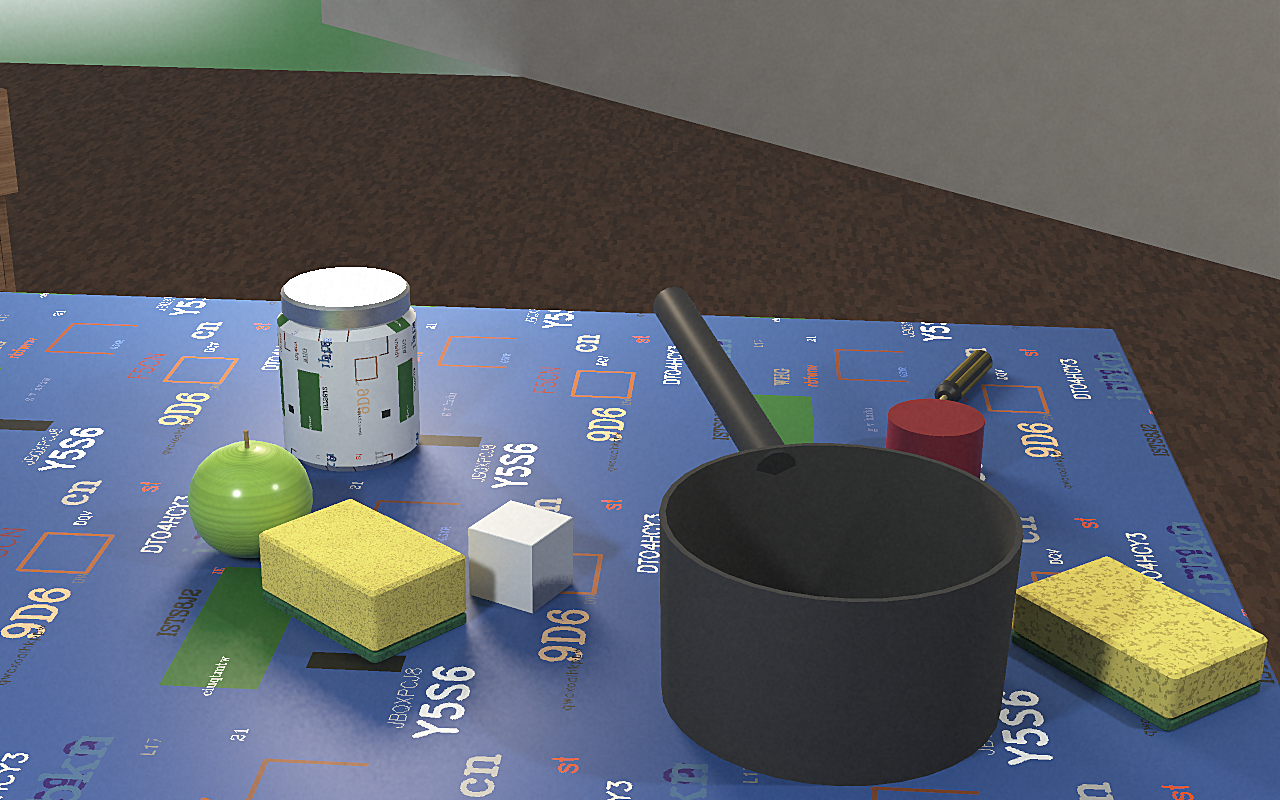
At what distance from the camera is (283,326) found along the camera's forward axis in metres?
1.161

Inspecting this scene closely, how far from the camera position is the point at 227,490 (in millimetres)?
1038

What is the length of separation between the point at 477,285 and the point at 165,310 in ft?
7.915

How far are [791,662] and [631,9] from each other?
14.504 ft

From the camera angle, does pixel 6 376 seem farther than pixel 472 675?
Yes

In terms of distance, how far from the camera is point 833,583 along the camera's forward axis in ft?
3.336

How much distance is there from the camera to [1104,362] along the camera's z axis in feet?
4.481

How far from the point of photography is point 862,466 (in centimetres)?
99.1

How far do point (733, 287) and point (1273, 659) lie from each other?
1.580m

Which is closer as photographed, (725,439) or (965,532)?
(965,532)

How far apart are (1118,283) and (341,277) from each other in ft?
9.695

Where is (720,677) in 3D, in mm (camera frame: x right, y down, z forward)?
(36, 125, 877)

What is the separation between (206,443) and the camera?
1.216 m

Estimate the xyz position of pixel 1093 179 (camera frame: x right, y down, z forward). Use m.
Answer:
(0.981, -0.477, 4.208)

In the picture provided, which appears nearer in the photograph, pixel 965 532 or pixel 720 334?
pixel 965 532

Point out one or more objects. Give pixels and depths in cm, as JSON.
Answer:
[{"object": "screwdriver", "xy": [964, 376], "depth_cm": 129.4}, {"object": "block", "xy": [520, 556], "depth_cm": 100.9}]

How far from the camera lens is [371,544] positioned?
1001 millimetres

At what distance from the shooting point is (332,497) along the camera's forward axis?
1.146 meters
